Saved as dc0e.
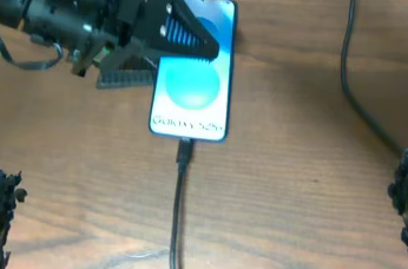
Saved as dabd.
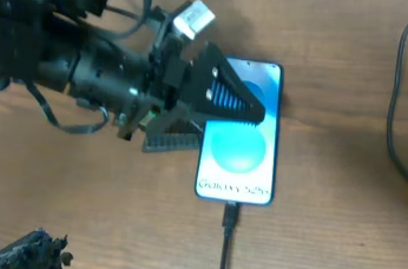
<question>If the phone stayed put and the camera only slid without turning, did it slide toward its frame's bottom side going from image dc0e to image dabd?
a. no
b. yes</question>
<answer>a. no</answer>
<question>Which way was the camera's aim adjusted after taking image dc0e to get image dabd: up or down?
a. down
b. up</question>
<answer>b. up</answer>
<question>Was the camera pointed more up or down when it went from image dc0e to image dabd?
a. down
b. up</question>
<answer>b. up</answer>
